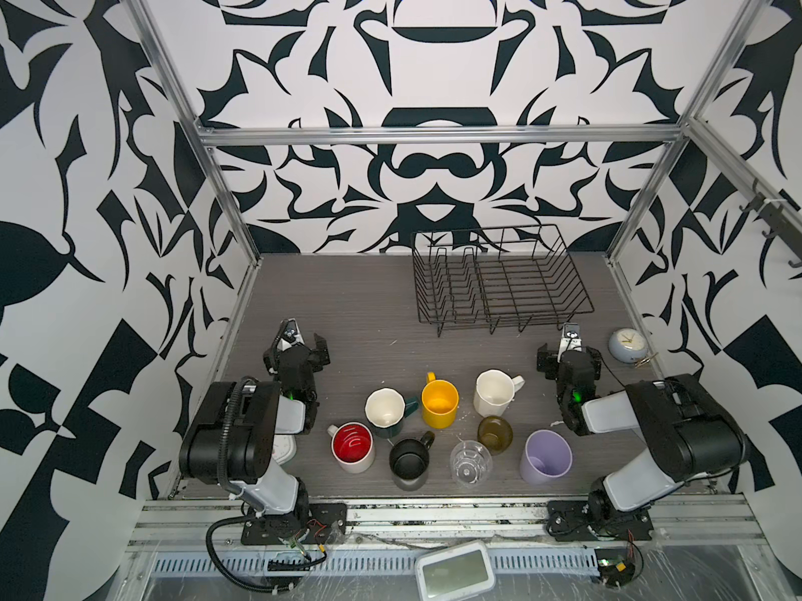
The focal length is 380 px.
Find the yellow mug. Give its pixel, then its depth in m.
(439, 400), 0.902 m
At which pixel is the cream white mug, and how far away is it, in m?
(494, 389), 0.888 m
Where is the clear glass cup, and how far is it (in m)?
(471, 461), 0.830 m
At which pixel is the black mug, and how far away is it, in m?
(409, 459), 0.827 m
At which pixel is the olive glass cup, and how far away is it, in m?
(495, 433), 0.859 m
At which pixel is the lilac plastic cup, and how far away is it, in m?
(549, 457), 0.795 m
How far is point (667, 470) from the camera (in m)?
0.485
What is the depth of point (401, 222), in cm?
118.1
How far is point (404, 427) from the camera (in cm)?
88.4
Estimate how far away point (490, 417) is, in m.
0.816
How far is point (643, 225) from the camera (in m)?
1.138
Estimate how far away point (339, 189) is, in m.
1.093
